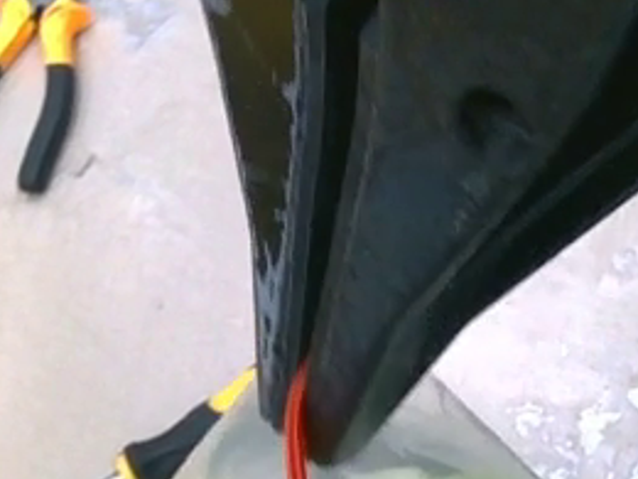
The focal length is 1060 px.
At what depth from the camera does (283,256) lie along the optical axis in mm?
126

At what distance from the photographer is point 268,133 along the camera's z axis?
11.5 cm

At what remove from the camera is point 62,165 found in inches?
18.52

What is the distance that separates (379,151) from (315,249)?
0.022 meters

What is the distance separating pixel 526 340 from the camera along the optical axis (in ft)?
1.344

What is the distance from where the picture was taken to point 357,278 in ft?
0.389

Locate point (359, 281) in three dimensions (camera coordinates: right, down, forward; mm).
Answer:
(5, 5, 118)

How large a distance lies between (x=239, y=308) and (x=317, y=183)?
12.57 inches

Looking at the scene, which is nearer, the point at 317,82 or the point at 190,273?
the point at 317,82

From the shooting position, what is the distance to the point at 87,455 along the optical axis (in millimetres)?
411

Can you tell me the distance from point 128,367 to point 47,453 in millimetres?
46

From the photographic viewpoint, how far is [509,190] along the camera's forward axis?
0.096m

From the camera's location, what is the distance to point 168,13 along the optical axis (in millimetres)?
499

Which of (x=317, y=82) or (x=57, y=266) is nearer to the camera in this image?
(x=317, y=82)

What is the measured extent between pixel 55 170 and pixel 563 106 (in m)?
0.410

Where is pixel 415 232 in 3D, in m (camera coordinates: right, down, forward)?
(0.010, -0.001, 0.108)

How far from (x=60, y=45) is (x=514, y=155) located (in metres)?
0.420

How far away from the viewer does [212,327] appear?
0.428 m

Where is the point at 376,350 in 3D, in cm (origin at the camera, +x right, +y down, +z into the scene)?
(0.7, 1.3, 12.5)

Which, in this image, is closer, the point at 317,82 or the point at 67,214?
the point at 317,82
